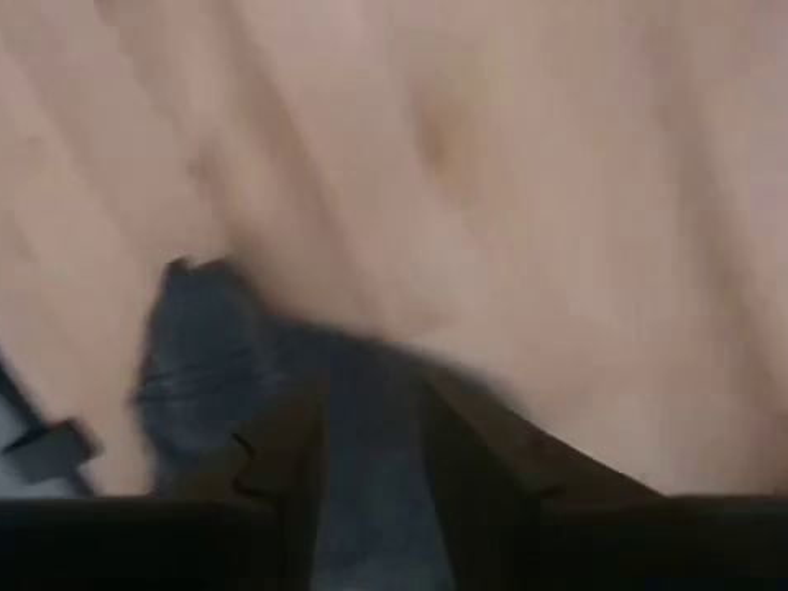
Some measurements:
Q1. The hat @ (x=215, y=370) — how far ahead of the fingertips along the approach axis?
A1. around 9.3 centimeters

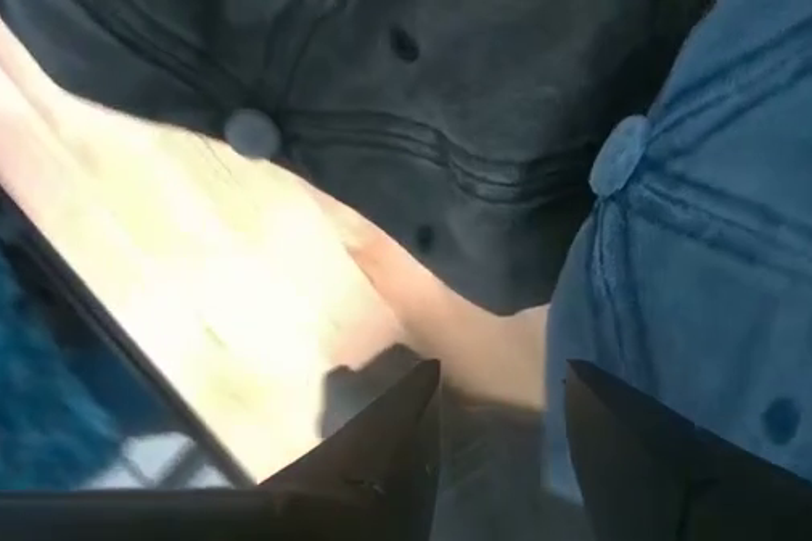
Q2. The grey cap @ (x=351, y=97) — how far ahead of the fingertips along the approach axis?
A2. around 7.9 centimeters

